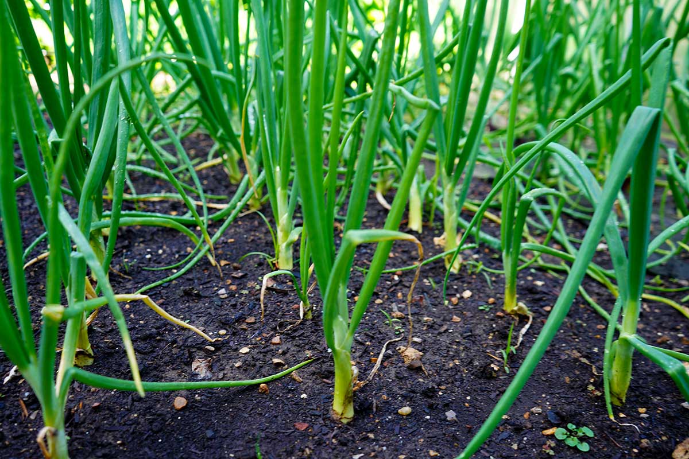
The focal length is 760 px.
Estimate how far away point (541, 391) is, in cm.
69.2
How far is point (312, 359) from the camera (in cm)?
69.3
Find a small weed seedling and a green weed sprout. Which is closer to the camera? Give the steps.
Small weed seedling: pixel (507, 349), depth ≈ 72.9 cm
Green weed sprout: pixel (575, 436), depth ≈ 63.6 cm
Comparison: 63.6 < 72.9
Closer to the camera: green weed sprout
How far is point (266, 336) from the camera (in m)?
0.726
